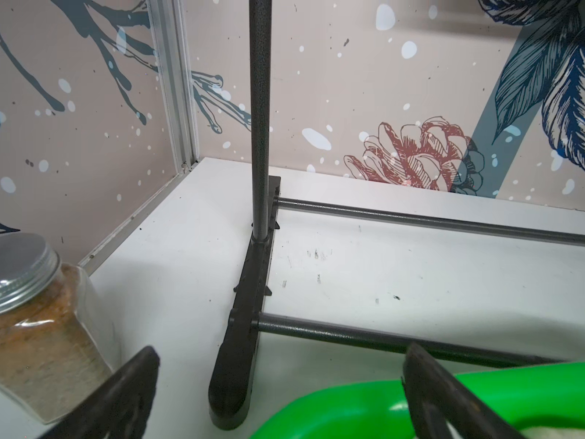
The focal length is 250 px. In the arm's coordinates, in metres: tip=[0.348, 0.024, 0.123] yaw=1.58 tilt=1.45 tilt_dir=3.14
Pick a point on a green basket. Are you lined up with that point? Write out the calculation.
Green basket: pixel (348, 404)
Going straight down, the gripper lands: below the image
Offset right in the image ≈ 0.029 m
Offset up in the image ≈ -0.007 m (measured in the arm's xy plane; from this camera angle, the point appears above the landing spot)
Image right, in the arm's axes = (cos(yaw), sin(yaw)) = (cos(1.58), sin(1.58)) = (-0.009, 1.000)
Image up, in the arm's axes = (-sin(yaw), cos(yaw)) = (-1.000, -0.009)
Move = offset right × image right + offset up × image up = 0.029 × (-0.009, 1.000) + (-0.007) × (-1.000, -0.009) = (0.007, 0.029) m
Target = tip + move = (0.348, 0.024) + (0.007, 0.029) = (0.355, 0.053) m
Distance to move = √(0.007² + 0.029²) = 0.030 m
Lined up (within 0.02 m)? 0.030 ≥ 0.02, so no
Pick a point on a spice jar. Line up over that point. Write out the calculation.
Spice jar: pixel (19, 324)
Going straight down, the gripper lands: below the image
Offset right in the image ≈ -0.129 m
Offset up in the image ≈ 0.023 m
Image right, in the arm's axes = (cos(yaw), sin(yaw)) = (cos(1.58), sin(1.58)) = (-0.009, 1.000)
Image up, in the arm's axes = (-sin(yaw), cos(yaw)) = (-1.000, -0.009)
Move = offset right × image right + offset up × image up = -0.129 × (-0.009, 1.000) + 0.023 × (-1.000, -0.009) = (-0.022, -0.129) m
Target = tip + move = (0.348, 0.024) + (-0.022, -0.129) = (0.326, -0.105) m
Distance to move = √((-0.022)² + (-0.129)²) = 0.131 m
Lined up to begin with (within 0.02 m)? 0.131 ≥ 0.02, so no
